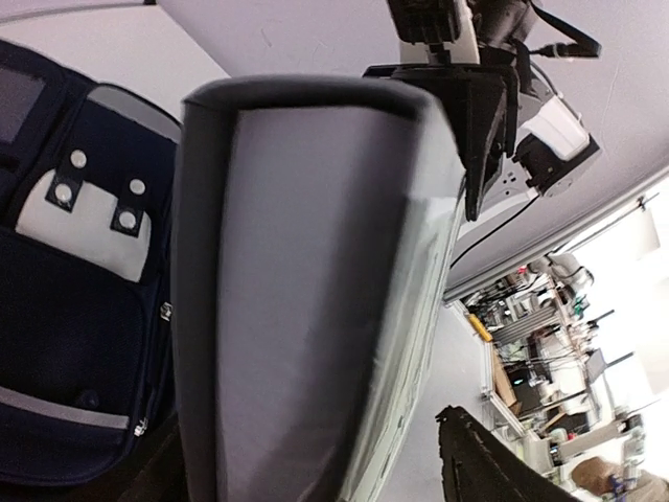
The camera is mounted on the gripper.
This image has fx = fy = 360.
**Depth-wise, which is further back, the spot at 587,209 or the spot at 577,151?
Options: the spot at 587,209 | the spot at 577,151**
the spot at 587,209

**Estimate the distance between the camera and the spot at 148,94.
Options: 26.5 cm | 48.9 cm**
48.9 cm

**Range to the spot at 98,165?
Options: 12.4 cm | 6.1 cm | 25.4 cm**
25.4 cm

**Determine the distance from the spot at 587,209 to the spot at 66,266.
Options: 93.0 cm | 143.9 cm | 222.6 cm | 60.2 cm**
93.0 cm

**the depth at the spot at 484,103?
Options: 16.5 cm | 8.1 cm**
16.5 cm

**Report the depth value at the spot at 534,160.
Options: 30.4 cm | 19.5 cm | 47.4 cm**
47.4 cm

